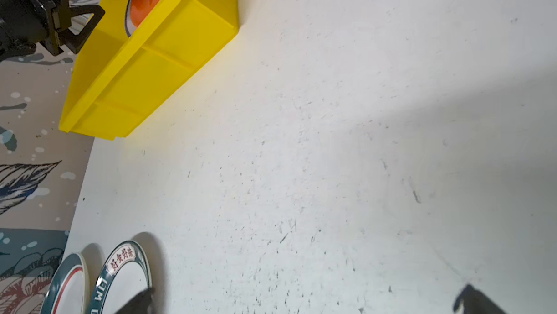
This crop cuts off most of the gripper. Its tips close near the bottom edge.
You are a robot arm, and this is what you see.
[request] fingers to the yellow bin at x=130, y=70 how far
[reply] 43.5 centimeters
